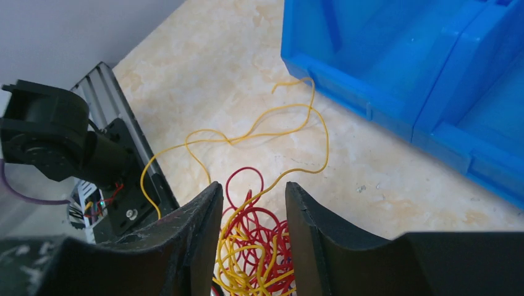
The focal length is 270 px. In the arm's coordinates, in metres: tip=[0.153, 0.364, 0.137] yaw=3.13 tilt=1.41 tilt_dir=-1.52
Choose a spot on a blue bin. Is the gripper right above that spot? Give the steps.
Blue bin: pixel (482, 142)
Where the gripper would land: (309, 234)
Gap right in the picture ~ 0.135 m
Gap up in the picture ~ 0.034 m
Picture right, in the arm's axes = (cos(yaw), sin(yaw)) = (cos(3.13), sin(3.13)) = (-1.000, 0.012)
Picture up, in the arm's axes = (-sin(yaw), cos(yaw)) = (-0.012, -1.000)
Move = gap right * picture right + gap up * picture up = 0.135 * (-1.000, 0.012) + 0.034 * (-0.012, -1.000) = (-0.135, -0.032) m
Goal = tip + move = (0.153, 0.364) + (-0.135, -0.032) = (0.018, 0.332) m
Distance to move = sqrt((-0.135)**2 + (-0.032)**2) = 0.139 m
Lined up (within 0.02 m)? 0.139 >= 0.02, so no
